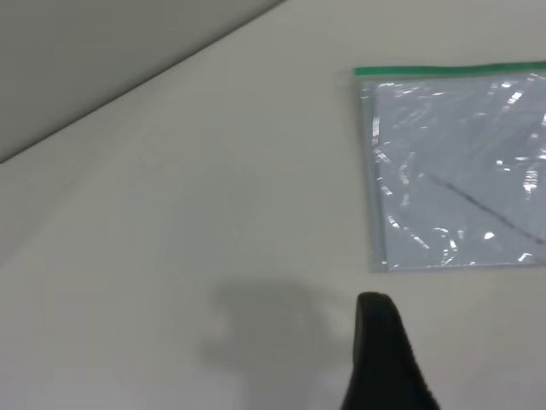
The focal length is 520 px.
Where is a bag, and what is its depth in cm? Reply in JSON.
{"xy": [461, 172], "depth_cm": 60.2}
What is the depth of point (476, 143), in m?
0.609
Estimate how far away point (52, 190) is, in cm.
61.3
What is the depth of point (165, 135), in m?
0.621
